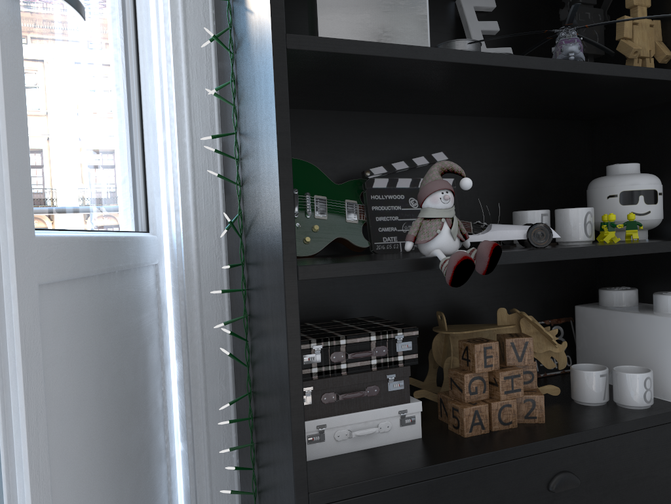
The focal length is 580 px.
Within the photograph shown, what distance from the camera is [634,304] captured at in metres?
1.23

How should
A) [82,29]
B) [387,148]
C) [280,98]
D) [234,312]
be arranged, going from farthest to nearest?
1. [387,148]
2. [234,312]
3. [82,29]
4. [280,98]

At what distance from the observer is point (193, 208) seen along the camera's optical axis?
1.06 metres

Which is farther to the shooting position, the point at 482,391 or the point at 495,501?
the point at 482,391

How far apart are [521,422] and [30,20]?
945mm

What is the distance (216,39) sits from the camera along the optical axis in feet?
3.01

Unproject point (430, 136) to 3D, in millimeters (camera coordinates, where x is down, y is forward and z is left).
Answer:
(-254, 1225, -201)

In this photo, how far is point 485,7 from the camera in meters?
1.25

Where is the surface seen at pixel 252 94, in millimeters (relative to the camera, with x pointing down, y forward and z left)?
(-235, 845, 120)

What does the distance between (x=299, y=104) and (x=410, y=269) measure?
1.38 feet

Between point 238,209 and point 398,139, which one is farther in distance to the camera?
point 398,139

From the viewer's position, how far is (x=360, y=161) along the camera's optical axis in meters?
1.16

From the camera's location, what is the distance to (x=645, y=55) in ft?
3.88

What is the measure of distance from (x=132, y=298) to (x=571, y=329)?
0.98 metres

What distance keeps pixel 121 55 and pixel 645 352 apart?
1.13 metres

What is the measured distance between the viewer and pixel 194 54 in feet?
3.49

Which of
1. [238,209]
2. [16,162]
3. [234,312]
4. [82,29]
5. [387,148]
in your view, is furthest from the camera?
[387,148]

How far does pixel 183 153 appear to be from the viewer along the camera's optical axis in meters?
1.06

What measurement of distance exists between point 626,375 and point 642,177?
1.26ft

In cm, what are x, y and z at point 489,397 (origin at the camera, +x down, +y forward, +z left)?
(24, 101, -27)

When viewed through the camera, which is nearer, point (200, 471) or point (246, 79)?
point (246, 79)

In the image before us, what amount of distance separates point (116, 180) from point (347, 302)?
19.1 inches

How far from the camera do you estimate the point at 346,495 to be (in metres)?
0.79
